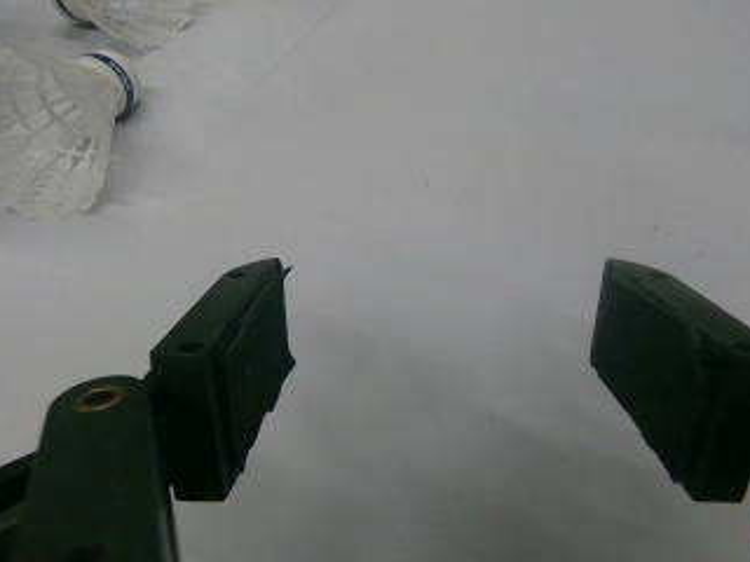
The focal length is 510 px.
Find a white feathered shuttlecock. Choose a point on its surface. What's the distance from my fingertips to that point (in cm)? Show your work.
Where the fingertips would meet: at (440, 310), depth ≈ 11.2 cm
White feathered shuttlecock: at (26, 106), depth ≈ 19.3 cm
Ahead = object depth − fingertip depth = 19.3 − 11.2 = 8.1 cm
Right of the fingertips ≈ -15.2 cm
Down from the fingertips ≈ -7.3 cm
Distance = √(ahead² + right² + down²) = √(8.1² + (-15.2)² + (-7.3)²) = 18.7 cm
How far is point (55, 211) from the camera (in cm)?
18.8
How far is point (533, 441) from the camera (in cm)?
11.9
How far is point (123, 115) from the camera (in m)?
0.226
